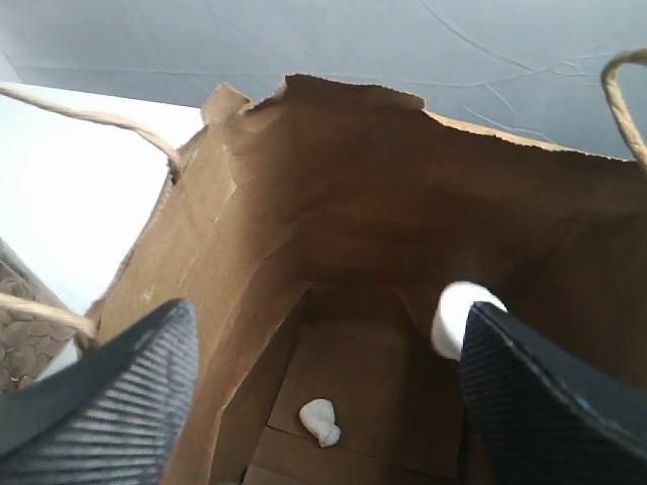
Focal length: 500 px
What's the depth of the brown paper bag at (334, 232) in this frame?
307 millimeters.
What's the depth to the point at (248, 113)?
219 millimeters.
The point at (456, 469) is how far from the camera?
348 millimeters.
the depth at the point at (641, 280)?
189 millimeters.
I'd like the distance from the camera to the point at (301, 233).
309 millimeters.
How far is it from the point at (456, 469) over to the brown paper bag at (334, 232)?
190 millimeters.
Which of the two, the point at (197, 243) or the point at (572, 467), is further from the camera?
The point at (197, 243).
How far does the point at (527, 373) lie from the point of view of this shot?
87 millimeters.
